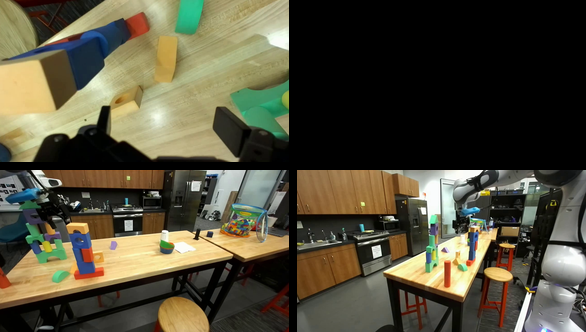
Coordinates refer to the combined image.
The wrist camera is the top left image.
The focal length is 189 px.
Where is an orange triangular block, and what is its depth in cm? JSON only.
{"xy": [165, 59], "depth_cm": 36.9}
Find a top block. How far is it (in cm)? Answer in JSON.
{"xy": [9, 90], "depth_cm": 12.8}
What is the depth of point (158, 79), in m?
0.406
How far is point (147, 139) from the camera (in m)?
0.516
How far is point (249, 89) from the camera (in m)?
0.394
